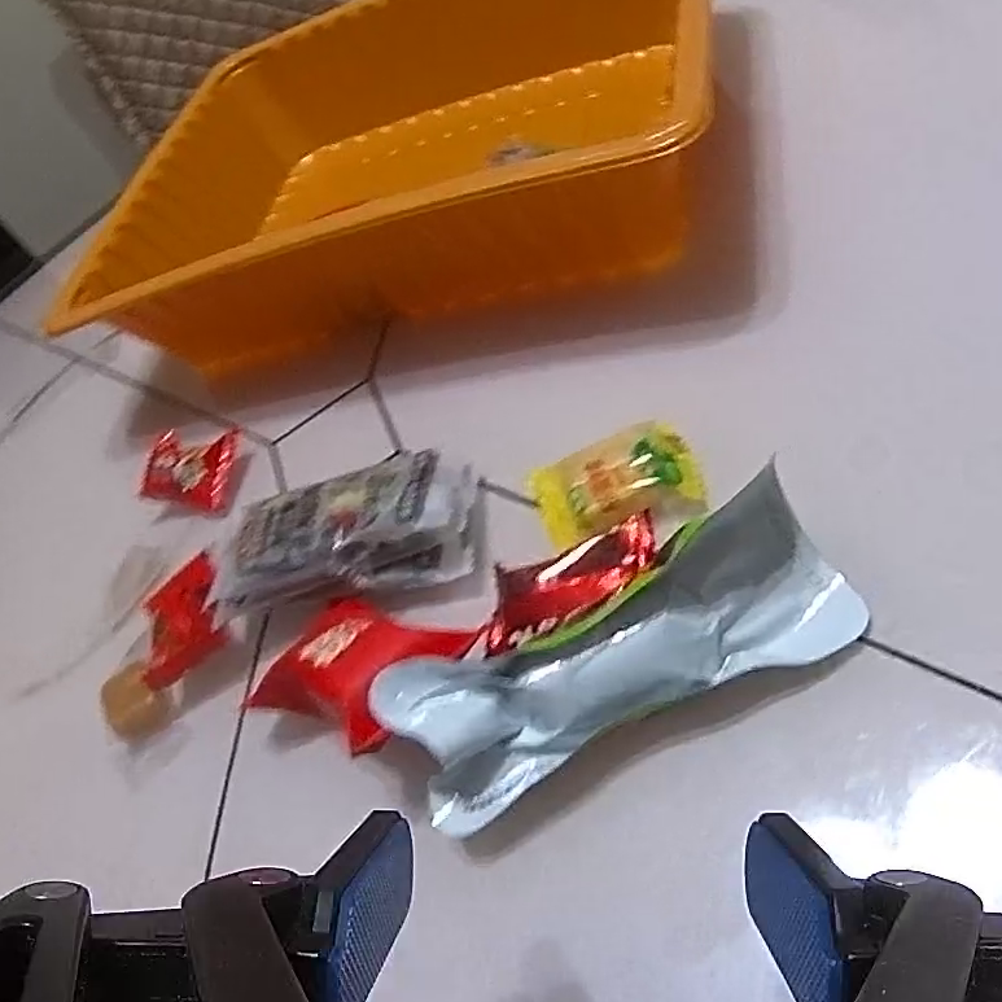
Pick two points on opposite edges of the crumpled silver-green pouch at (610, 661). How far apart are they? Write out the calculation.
Physical size ≈ 10.9 cm
Opposite edges: (431, 757), (819, 551)
Size in the image = √((819 − 431)² + (757 − 551)²) = 439 px
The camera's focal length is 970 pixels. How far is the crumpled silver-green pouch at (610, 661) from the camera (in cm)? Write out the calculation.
Depth = focal length × physical size ÷ size in the image = 970 × 10.9 ÷ 439 = 24.1 cm
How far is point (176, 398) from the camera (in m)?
0.398
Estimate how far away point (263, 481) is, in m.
0.344
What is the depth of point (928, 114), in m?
0.316
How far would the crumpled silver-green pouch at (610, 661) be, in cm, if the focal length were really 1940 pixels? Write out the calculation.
Depth = focal length × physical size ÷ size in the image = 1940 × 10.9 ÷ 439 = 48.2 cm
